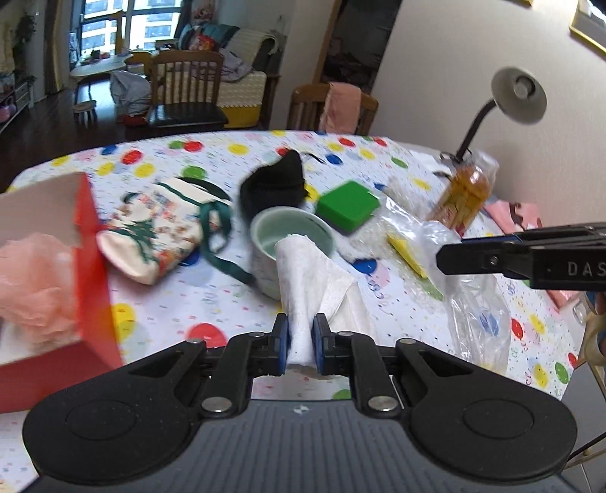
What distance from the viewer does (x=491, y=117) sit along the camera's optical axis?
71.9 cm

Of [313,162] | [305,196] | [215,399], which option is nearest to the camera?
[215,399]

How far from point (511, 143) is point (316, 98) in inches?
29.88

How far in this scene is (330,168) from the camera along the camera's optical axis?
56.0 cm

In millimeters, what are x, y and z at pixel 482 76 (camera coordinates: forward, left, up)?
(685, -635, 617)

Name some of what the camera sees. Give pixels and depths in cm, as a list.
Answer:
- tabletop [159, 307]: 27.7 cm
- pale green mug [265, 269]: 27.4 cm
- white tissue [303, 288]: 15.3 cm
- black mask [277, 181]: 43.3 cm
- printed pouch [159, 227]: 34.4 cm
- green sponge [347, 206]: 41.4 cm

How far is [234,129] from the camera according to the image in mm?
1862

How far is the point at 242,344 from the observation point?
9.5cm

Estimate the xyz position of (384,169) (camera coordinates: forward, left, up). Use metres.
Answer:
(0.620, -0.197, 0.198)

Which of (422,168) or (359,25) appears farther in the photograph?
(359,25)

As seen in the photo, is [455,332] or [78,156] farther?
[78,156]

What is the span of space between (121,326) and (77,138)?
101.27 inches

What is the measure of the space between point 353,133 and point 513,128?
0.697 metres

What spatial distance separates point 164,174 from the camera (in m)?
0.437

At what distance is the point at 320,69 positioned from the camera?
6.295ft

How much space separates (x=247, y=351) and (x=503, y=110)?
2.353 ft

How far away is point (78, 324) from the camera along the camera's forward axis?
142 millimetres

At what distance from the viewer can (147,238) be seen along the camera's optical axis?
311 millimetres
